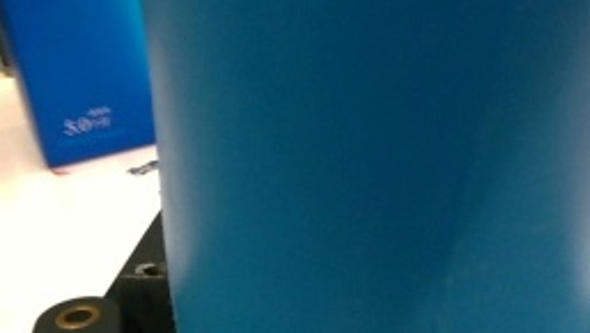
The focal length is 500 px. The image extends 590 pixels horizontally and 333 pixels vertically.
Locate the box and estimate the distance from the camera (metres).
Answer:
(72, 37), 0.340 metres

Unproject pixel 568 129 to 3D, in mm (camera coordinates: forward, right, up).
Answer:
(45, 24, 3)

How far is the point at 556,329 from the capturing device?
57 mm

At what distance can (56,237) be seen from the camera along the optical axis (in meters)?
0.303

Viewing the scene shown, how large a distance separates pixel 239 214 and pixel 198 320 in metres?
0.019

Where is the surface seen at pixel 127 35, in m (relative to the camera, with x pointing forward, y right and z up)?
(0.359, -0.120, 0.093)

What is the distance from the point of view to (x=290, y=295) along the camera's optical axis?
0.053 m

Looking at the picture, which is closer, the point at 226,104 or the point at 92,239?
the point at 226,104

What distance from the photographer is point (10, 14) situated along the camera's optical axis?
1.036 feet

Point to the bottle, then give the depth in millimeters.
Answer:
(384, 189), 46 millimeters

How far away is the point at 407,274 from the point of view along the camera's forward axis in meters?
0.049

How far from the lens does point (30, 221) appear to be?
316 millimetres

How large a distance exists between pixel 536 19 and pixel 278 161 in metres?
0.024

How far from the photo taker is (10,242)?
29.9cm

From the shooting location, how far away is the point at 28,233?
30.7cm

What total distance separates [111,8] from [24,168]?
139 mm

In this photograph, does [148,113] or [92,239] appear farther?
[148,113]

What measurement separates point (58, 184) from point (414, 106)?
0.362 metres

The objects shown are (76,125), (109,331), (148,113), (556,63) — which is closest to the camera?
(556,63)
